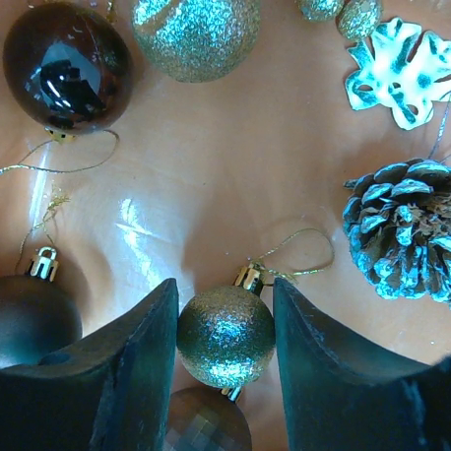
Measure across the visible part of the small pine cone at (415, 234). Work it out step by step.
True size ~ 4.4 cm
Endpoints: (413, 297), (419, 159)
Size in the image = sqrt((419 - 413)**2 + (297 - 159)**2) = 138 px
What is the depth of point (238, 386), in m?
0.13
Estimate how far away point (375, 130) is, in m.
0.14
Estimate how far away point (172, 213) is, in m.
0.15
